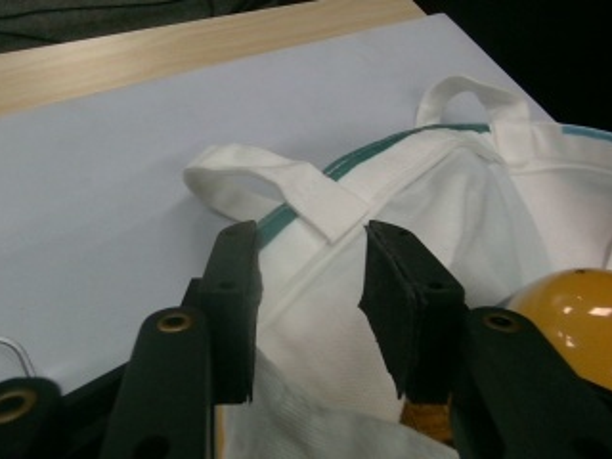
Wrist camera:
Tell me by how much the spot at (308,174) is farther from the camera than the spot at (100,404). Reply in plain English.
The camera's distance to the spot at (308,174) is greater than its distance to the spot at (100,404) by 107 mm.
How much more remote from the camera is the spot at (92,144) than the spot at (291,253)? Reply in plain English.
The spot at (92,144) is more remote from the camera than the spot at (291,253) by 84 mm.
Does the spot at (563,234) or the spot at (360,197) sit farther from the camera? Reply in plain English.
In terms of distance to the camera, between the spot at (563,234) and the spot at (360,197) the larger belongs to the spot at (563,234).
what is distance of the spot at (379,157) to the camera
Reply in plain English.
In camera coordinates, the spot at (379,157) has a depth of 184 mm.
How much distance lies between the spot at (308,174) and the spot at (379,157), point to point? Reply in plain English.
Going straight from the spot at (308,174) to the spot at (379,157) covers 36 mm.
